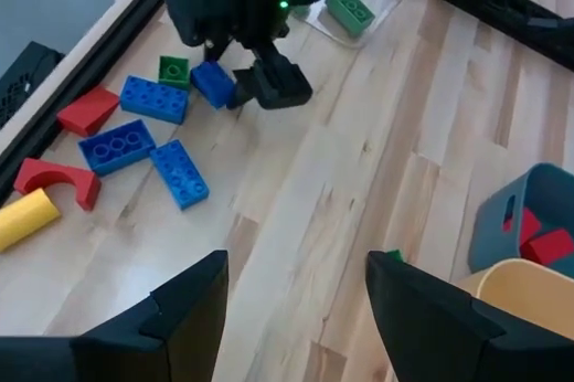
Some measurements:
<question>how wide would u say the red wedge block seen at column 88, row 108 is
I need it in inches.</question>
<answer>1.4 inches</answer>
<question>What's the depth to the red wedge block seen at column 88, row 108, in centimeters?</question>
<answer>35.3 centimeters</answer>
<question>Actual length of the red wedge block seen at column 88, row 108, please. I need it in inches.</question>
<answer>2.4 inches</answer>
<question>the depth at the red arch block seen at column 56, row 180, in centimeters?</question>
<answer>33.3 centimeters</answer>
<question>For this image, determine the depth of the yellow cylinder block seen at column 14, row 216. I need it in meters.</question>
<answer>0.297 meters</answer>
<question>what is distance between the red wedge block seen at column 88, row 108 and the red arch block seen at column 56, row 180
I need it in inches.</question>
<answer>3.1 inches</answer>
